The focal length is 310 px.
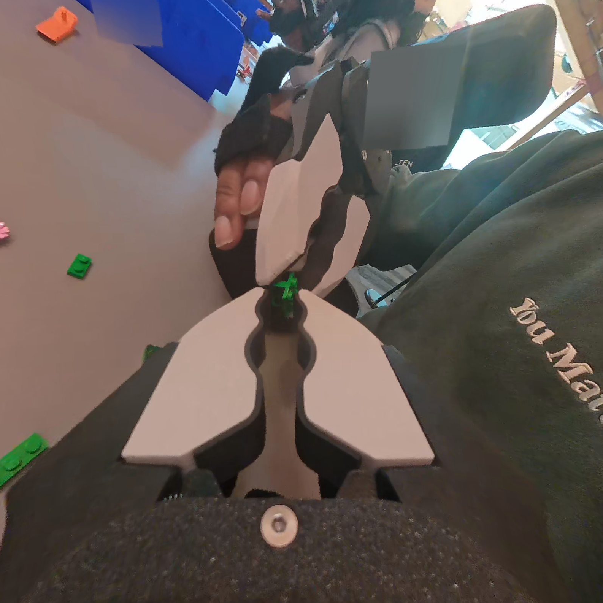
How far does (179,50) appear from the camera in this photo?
0.427 metres

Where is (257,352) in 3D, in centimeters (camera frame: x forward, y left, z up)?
(10.0, 1.5, -1.7)

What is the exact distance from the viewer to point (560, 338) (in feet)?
0.677

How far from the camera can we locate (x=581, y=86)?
440.4 centimetres

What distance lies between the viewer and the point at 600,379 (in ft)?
0.608

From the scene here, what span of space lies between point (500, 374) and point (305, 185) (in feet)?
0.609

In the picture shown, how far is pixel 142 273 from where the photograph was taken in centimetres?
20.7

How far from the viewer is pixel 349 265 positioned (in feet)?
0.584

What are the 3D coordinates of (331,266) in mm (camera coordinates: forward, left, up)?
(160, -14, 18)

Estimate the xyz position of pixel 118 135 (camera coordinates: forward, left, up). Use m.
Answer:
(0.279, 0.170, 0.152)

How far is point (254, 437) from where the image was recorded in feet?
0.227

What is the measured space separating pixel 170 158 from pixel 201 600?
1.165 feet

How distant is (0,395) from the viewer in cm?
12.1

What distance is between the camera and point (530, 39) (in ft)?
0.462

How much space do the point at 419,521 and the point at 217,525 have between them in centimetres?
3.3

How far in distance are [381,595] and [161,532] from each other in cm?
3.3

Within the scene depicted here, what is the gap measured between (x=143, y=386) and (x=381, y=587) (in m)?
0.064

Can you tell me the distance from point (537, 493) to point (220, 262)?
26.2 centimetres
